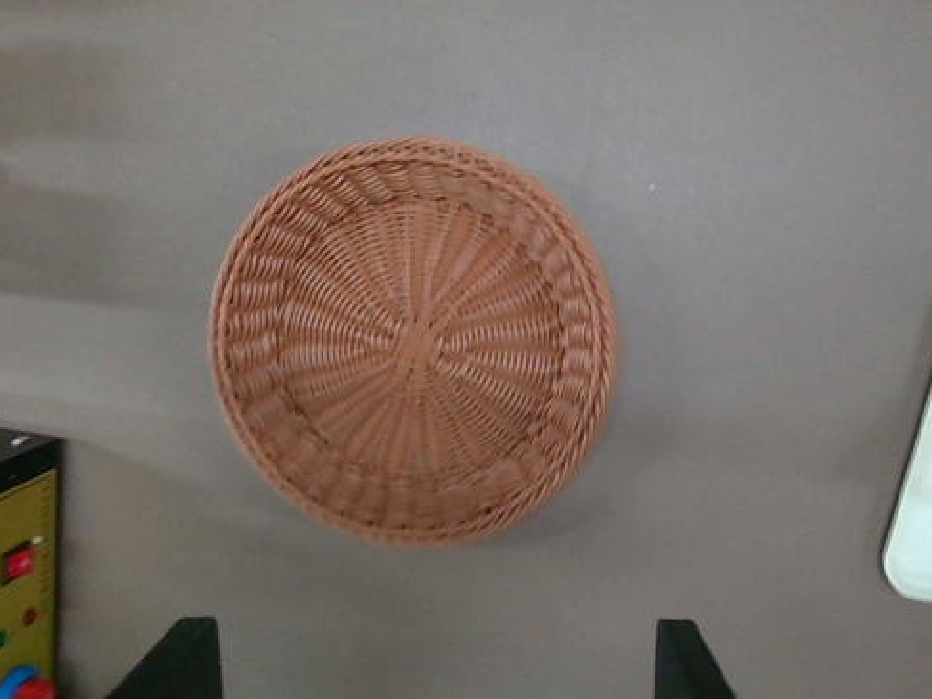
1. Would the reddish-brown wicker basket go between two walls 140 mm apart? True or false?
False
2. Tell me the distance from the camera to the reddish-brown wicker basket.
570 mm
